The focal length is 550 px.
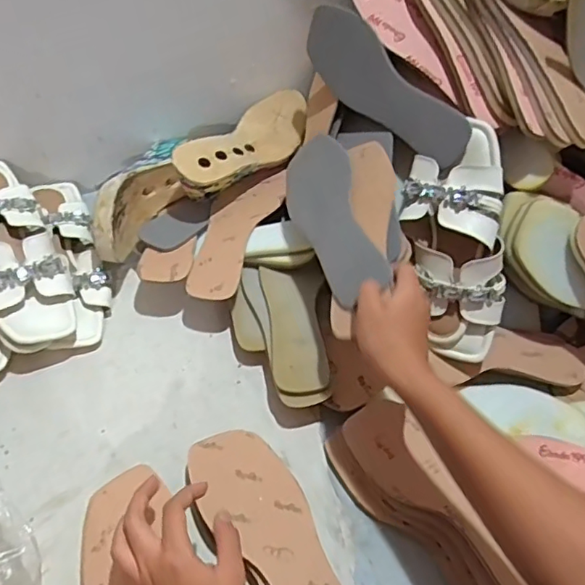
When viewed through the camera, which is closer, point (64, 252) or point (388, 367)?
point (388, 367)

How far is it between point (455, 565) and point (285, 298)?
12.46 inches

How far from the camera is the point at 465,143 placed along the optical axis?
0.550 metres

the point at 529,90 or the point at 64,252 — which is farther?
the point at 64,252

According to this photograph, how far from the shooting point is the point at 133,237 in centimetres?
67.3

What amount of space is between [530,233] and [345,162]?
0.208 meters

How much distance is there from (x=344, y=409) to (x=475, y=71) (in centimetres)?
37.5

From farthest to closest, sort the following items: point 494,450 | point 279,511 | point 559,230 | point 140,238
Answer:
point 140,238
point 559,230
point 279,511
point 494,450

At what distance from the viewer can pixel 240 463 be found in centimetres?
53.6

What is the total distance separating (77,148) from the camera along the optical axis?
0.711 meters

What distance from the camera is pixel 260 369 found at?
629 millimetres

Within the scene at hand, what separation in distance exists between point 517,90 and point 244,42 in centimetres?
34.7

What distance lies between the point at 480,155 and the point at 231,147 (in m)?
0.306

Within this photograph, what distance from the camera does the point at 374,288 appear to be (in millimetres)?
477

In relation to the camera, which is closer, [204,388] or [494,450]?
[494,450]

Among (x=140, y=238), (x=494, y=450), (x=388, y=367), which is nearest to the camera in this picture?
(x=494, y=450)

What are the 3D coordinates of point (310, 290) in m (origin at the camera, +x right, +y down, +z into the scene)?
(0.021, -0.002, 0.635)

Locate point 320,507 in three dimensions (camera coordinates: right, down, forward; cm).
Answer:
(2.7, 21.0, 54.3)

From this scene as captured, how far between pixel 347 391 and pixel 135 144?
432mm

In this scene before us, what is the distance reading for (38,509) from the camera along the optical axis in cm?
53.2

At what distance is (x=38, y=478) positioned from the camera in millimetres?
550

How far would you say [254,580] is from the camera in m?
0.492

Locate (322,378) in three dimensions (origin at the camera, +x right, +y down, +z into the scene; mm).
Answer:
(32, 89, 574)
